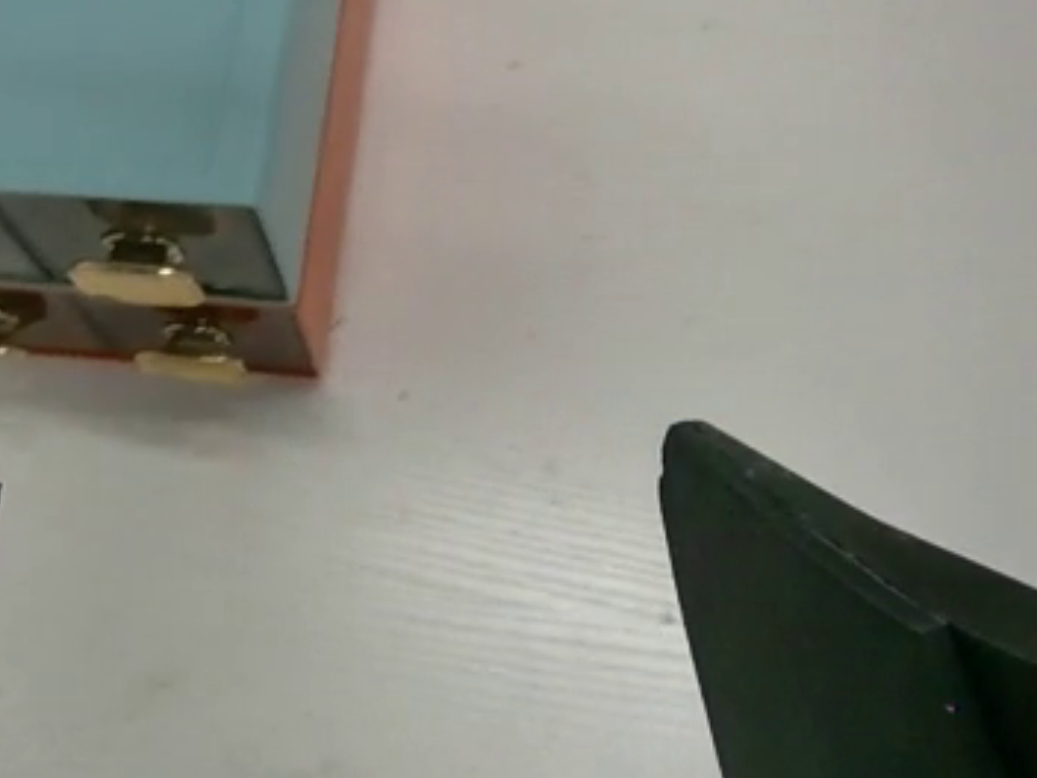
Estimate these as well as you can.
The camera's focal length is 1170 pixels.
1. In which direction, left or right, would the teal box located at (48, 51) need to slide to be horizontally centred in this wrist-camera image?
right
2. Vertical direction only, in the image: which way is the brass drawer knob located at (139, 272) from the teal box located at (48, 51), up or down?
down
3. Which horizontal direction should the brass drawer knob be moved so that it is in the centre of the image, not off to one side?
right
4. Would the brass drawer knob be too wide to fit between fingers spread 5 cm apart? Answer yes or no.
no
